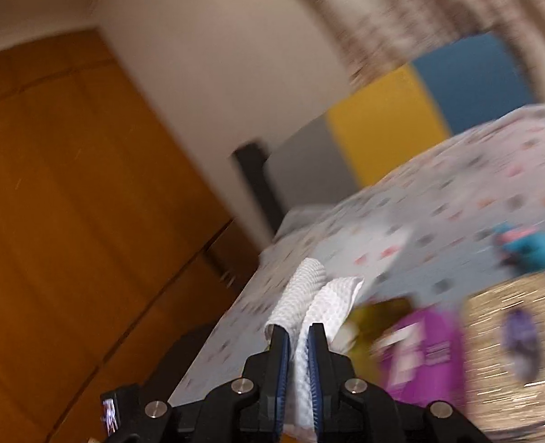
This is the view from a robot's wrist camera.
Between the spot at 328,203 and the spot at 213,287, the more distant from the lens is the spot at 213,287.
The camera is separated from the spot at 93,209 by 1102 millimetres.
A string stretched from the spot at 298,220 to the spot at 93,209 would measure 947 millimetres.
The image puts the spot at 331,111 at a depth of 1023 millimetres.
The spot at 284,232 appears at a camera distance of 1255 millimetres.
The z-distance from the camera to the spot at 298,220 is 1181 millimetres.
As far as I can tell, the spot at 309,202 is 1156 millimetres from the camera.
The direct distance between the spot at 284,232 and the spot at 213,287 works out to 492 millimetres.
